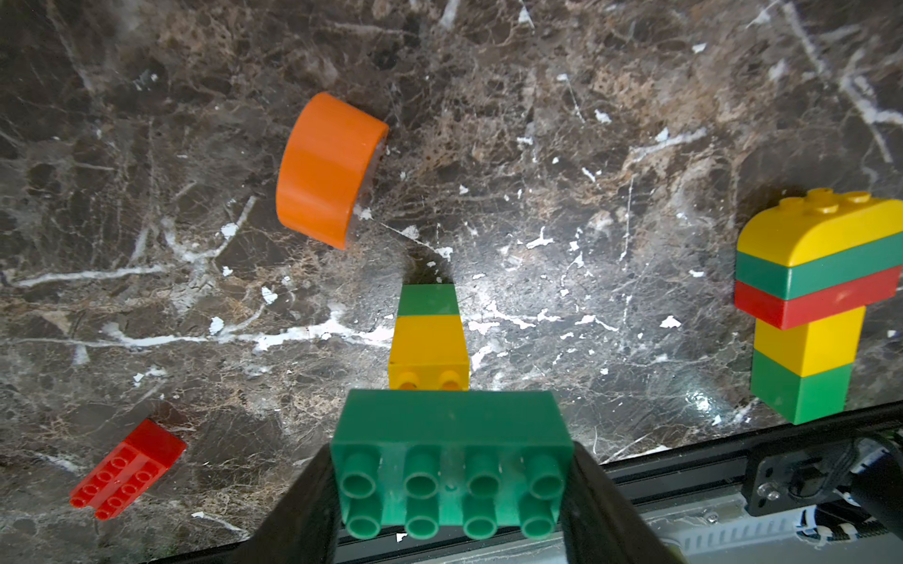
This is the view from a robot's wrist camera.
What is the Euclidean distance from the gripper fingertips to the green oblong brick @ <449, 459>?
about 17 mm

